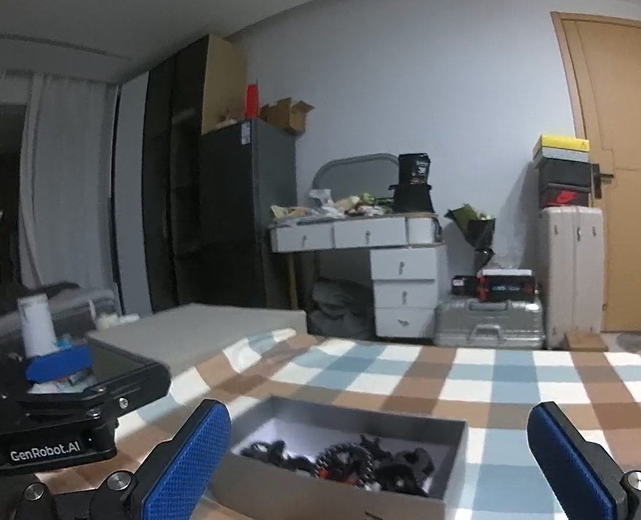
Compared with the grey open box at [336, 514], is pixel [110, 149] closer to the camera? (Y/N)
N
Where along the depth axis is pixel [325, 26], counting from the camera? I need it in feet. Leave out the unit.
7.7
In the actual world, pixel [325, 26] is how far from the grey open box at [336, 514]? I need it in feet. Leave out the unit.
9.6
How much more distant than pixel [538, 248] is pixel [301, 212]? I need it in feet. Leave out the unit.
1.7
